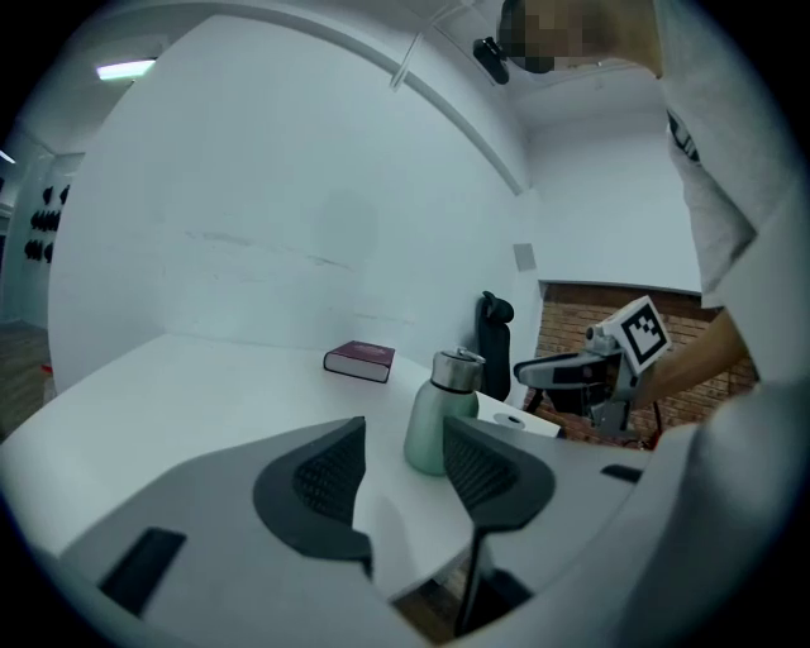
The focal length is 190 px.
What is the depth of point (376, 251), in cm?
67.0
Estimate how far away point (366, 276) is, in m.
0.66
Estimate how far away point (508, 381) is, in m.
1.15
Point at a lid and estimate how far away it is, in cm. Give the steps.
Position in the image: (457, 370)
Endpoints: (433, 364), (482, 373)
Size in the image = √((482 − 433)² + (373 − 364)²) = 50 px
True size ≈ 5.2 cm
Distance from the camera = focal length × true size / size in the image = 190 × 5.2 / 50 = 19.8 cm
